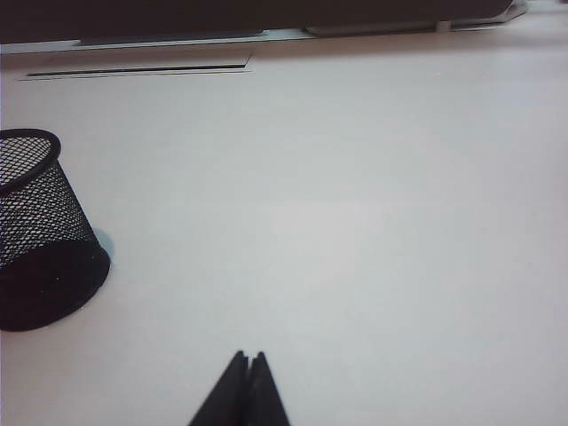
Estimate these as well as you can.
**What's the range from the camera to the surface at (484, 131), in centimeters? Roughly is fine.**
Roughly 42 centimeters

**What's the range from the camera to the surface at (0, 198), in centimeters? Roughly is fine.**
Roughly 21 centimeters

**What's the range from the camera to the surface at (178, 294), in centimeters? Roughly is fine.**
Roughly 27 centimeters

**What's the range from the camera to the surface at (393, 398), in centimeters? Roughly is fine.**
Roughly 21 centimeters

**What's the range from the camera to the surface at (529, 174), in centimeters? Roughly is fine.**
Roughly 35 centimeters

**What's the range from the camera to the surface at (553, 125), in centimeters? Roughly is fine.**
Roughly 42 centimeters

